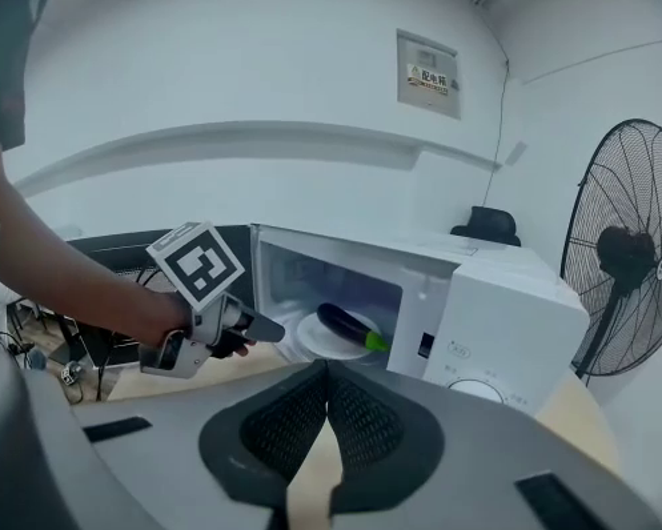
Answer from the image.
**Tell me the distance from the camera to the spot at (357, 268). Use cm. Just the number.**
19.7

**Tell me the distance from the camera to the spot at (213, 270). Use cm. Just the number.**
17.7

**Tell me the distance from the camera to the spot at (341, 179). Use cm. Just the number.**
114.1

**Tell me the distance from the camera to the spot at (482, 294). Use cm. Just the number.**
9.6

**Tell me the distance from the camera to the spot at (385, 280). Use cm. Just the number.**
17.5

